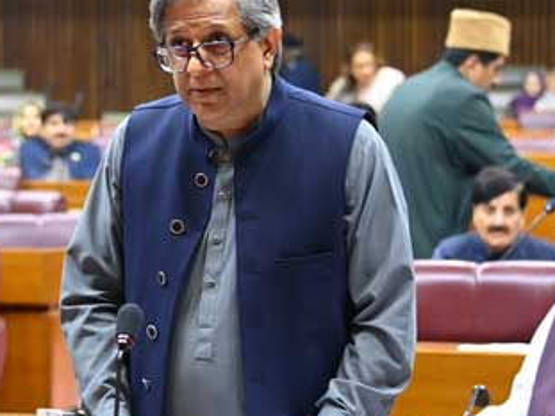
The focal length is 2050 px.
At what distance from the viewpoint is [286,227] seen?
283cm

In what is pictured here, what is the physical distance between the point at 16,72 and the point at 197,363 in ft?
62.9

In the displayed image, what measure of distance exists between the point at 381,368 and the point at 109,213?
1.58ft

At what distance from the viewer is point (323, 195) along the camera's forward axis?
9.32 feet

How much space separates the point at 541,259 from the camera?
7.19 meters

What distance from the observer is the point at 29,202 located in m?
10.8

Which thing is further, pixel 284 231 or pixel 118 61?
pixel 118 61

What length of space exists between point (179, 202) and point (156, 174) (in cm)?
6

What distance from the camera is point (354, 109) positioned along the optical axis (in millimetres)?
2928

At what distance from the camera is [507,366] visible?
18.8 feet

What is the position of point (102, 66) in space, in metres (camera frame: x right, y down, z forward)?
(-1.89, -1.53, 22.09)

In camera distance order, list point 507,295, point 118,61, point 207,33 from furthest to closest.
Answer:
point 118,61, point 507,295, point 207,33

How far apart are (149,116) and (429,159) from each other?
441 cm

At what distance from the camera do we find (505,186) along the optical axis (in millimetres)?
7160

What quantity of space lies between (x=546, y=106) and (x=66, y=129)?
5.83 m

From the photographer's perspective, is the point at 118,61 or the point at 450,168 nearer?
the point at 450,168

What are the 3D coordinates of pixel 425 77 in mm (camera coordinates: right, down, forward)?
(530, -467, 7363)

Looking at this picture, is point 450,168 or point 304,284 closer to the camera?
point 304,284

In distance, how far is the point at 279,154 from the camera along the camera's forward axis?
2861 mm

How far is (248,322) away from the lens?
281 centimetres

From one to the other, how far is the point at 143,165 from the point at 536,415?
7.24ft

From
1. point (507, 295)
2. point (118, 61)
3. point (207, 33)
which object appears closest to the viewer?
point (207, 33)

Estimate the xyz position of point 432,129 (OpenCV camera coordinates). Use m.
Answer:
(0.55, -0.28, 7.28)
